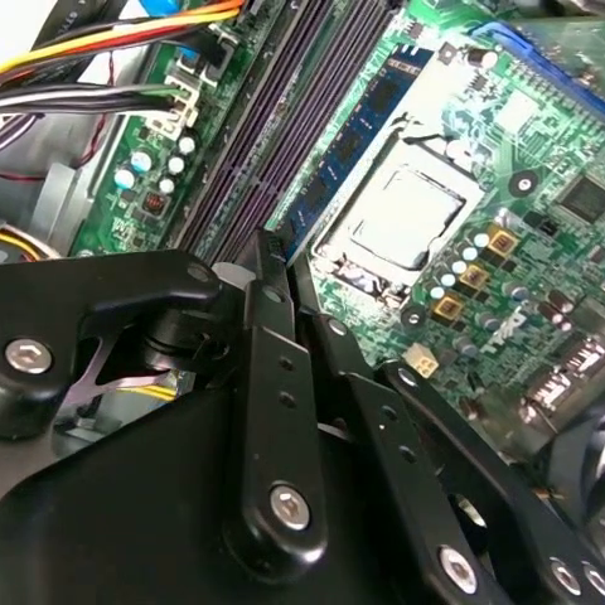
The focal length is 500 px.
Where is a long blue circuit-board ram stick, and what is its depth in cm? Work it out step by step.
Position in the image: (403, 66)
Edge pixels: (284, 240), (415, 47)
Apparent size = sqrt((415 - 284)^2 + (240 - 47)^2) = 233 px
Physical size: about 6.8 cm
Distance = focal length * physical size / apparent size = 500 * 6.8 / 233 = 14.6 cm
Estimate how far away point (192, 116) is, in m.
0.171
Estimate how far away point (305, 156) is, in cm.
19.7
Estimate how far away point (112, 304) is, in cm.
9.2
